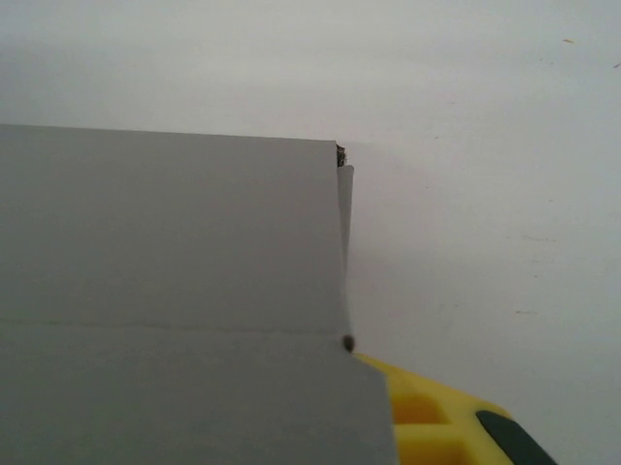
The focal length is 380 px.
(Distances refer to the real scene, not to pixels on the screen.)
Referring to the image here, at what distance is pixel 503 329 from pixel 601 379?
0.036 meters

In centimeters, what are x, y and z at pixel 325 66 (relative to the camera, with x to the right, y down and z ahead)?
(0.7, -9.0, 20.4)

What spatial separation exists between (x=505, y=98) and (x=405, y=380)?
17.5cm

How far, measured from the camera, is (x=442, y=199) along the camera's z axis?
0.168 metres

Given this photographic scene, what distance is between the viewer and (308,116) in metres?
0.188

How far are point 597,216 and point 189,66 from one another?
212mm

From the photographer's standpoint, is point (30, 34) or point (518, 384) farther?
point (30, 34)

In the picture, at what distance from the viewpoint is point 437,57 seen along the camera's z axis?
207 mm

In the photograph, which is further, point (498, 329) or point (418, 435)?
point (498, 329)

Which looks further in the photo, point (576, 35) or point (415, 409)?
point (576, 35)

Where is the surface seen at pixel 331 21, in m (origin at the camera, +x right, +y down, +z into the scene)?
(0.011, -0.123, 0.220)

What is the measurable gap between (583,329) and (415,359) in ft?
0.218

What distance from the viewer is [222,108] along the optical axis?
0.191 metres

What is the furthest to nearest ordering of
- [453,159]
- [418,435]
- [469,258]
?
[453,159] > [469,258] > [418,435]

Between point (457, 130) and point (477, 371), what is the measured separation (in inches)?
4.42

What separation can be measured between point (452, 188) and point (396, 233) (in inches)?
1.41

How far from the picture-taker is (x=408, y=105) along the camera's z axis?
0.192 meters

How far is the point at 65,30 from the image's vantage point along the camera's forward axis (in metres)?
0.216

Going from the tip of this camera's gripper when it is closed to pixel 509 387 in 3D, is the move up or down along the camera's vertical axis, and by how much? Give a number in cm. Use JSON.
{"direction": "down", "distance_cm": 2.0}

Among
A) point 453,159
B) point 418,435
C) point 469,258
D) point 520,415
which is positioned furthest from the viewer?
point 453,159

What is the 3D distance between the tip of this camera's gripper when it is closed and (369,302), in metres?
0.058

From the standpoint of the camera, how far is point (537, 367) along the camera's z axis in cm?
13.7

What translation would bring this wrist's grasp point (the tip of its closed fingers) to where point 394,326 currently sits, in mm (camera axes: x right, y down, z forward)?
(30, 0, 50)

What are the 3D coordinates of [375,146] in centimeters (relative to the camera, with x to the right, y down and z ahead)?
(3.0, -4.1, 18.0)

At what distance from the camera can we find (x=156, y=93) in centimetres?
19.5

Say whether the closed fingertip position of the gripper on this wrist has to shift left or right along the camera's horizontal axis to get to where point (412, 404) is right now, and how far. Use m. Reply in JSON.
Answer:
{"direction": "right", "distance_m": 0.018}

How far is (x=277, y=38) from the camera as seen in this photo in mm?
213
